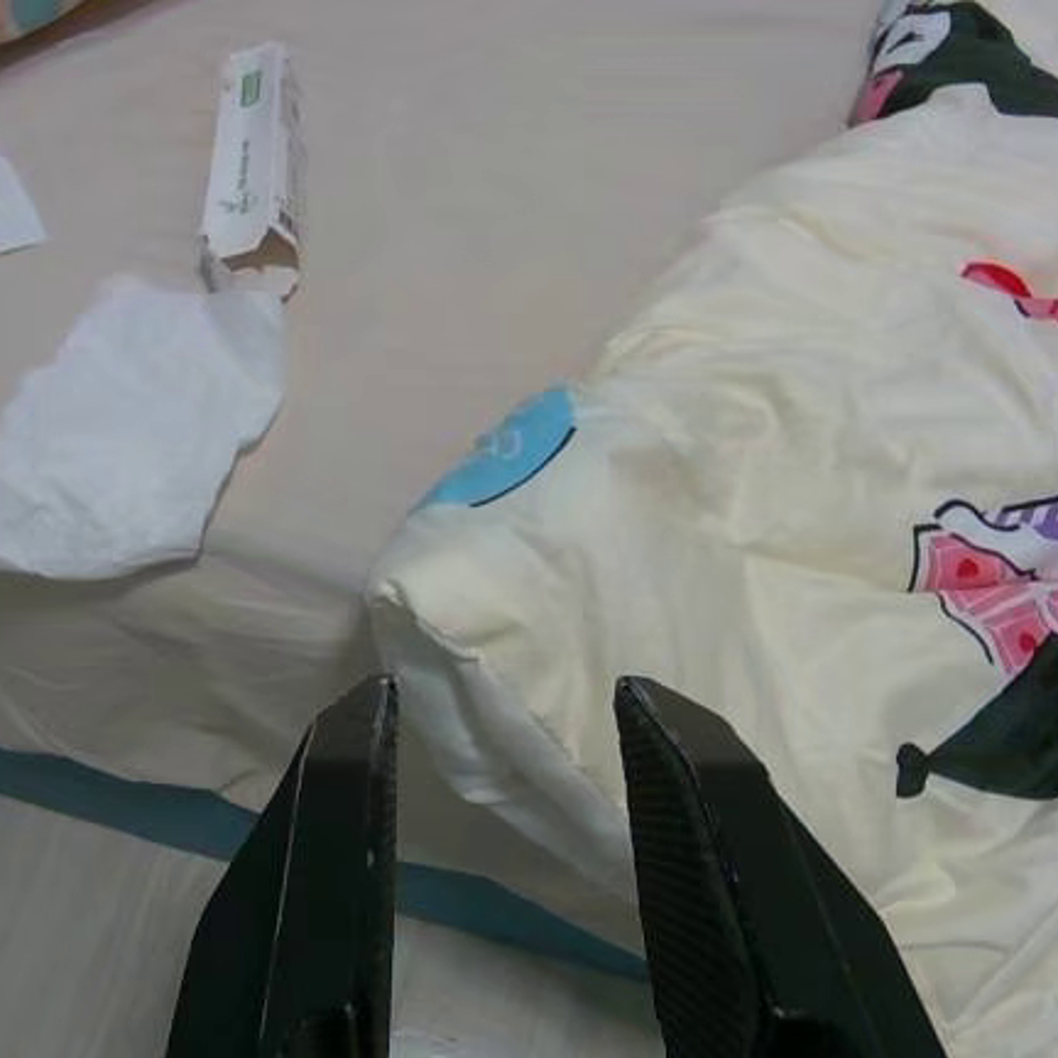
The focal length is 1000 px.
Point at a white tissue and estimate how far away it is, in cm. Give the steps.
Pixel: (101, 466)
Opposite edges: (19, 570), (259, 293)
Size in pixels = √((259 − 19)² + (570 − 293)²) = 367 px
Physical size ≈ 16.1 cm
Depth = focal length × physical size / size in pixels = 1000 × 16.1 / 367 = 43.9 cm
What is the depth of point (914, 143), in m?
0.504
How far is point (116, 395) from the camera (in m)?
0.424
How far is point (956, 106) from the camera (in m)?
0.524
